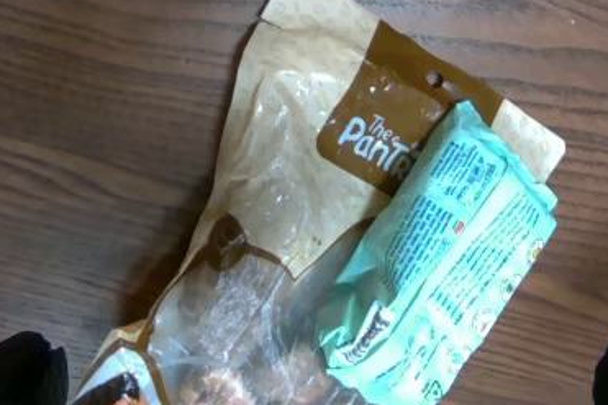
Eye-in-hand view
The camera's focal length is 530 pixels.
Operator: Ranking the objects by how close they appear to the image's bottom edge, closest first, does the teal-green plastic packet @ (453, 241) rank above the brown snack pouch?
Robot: yes
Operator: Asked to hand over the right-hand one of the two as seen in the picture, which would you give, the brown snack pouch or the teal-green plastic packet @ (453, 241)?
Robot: the teal-green plastic packet
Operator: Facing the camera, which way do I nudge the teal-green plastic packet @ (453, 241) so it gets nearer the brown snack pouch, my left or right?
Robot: right
